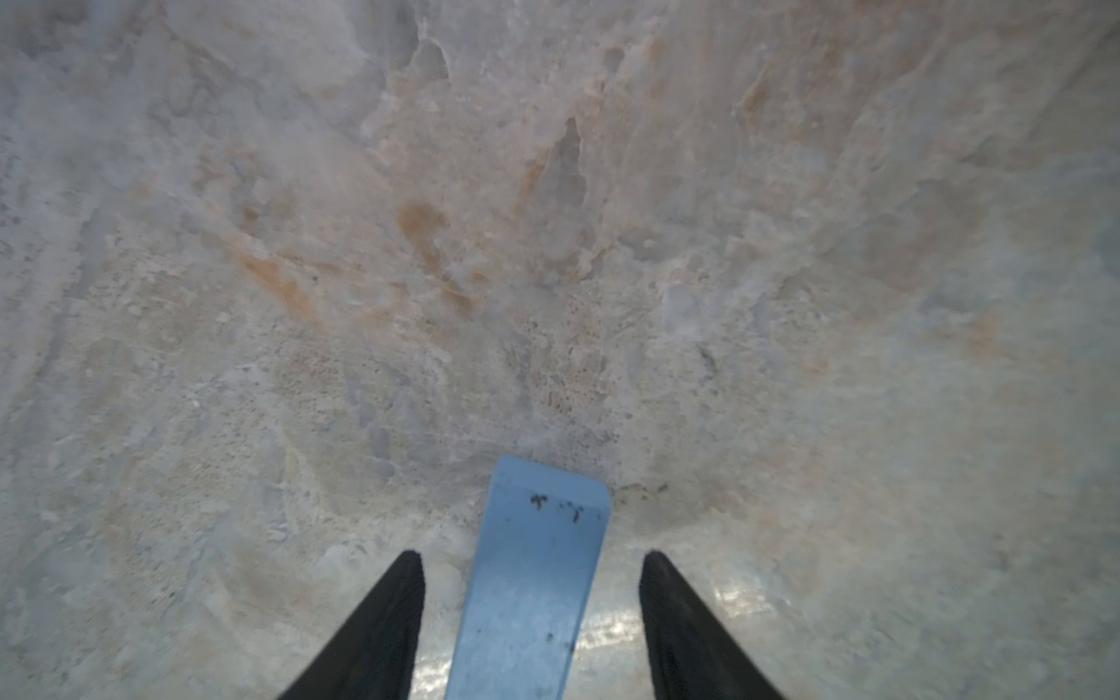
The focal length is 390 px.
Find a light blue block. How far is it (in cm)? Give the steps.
Position in the image: (546, 514)
Opposite edges: (471, 576), (585, 601)
Size in pixels = √((585 − 471)² + (601 − 576)²) = 117 px
Real size ≈ 2.9 cm
Depth = focal length × real size ÷ size in pixels = 390 × 2.9 ÷ 117 = 9.7 cm
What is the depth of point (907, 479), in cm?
10.3
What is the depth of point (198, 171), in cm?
10.6
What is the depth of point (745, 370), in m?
0.10
